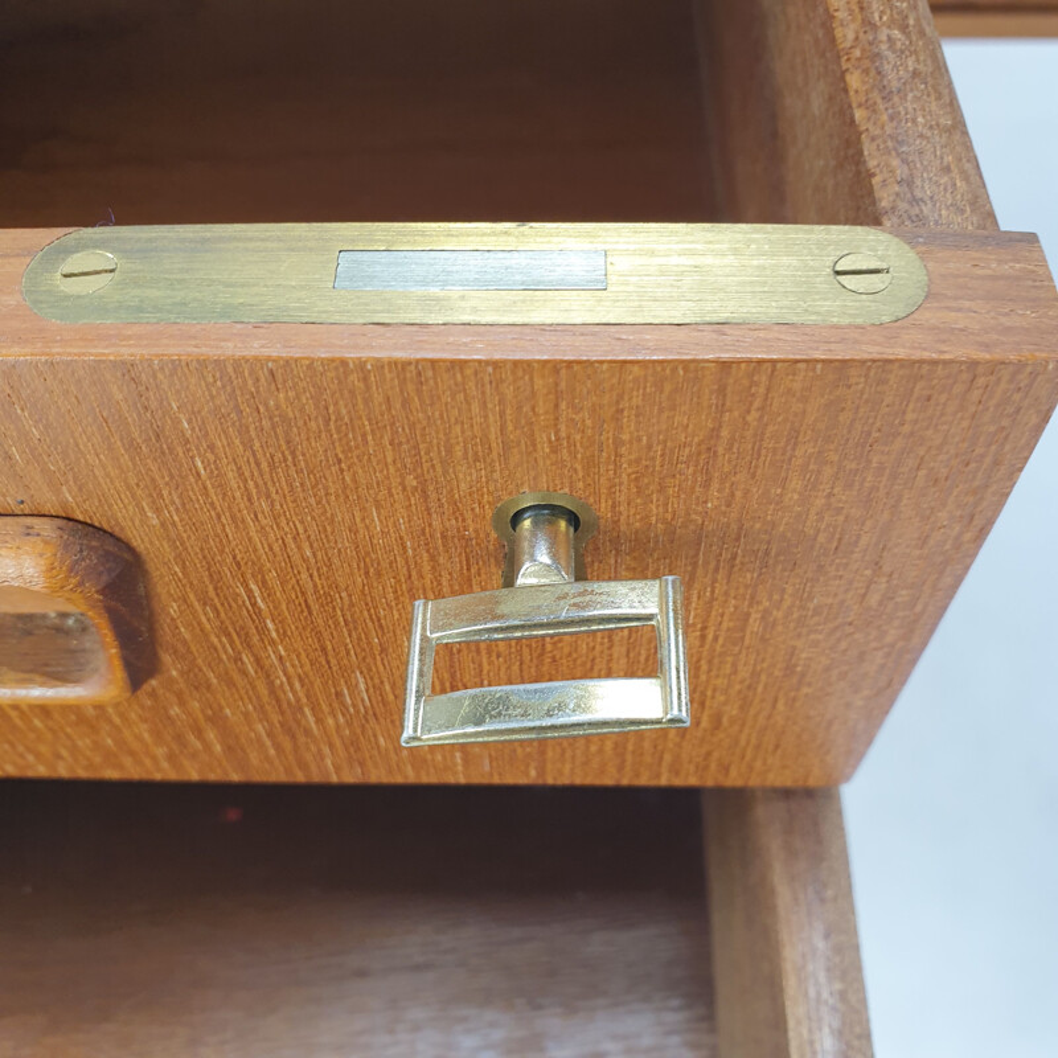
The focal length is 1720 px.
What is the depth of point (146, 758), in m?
0.19
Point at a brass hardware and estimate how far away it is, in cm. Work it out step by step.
Position in the image: (479, 277)
Opposite edges: (29, 270), (922, 277)
Size in the image = √((922 − 29)² + (277 − 270)²) = 893 px
Actual size ≈ 7.7 cm
Distance = focal length × actual size / size in the image = 1720 × 7.7 / 893 = 14.8 cm
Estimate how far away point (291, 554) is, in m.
0.16
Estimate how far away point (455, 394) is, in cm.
14.4
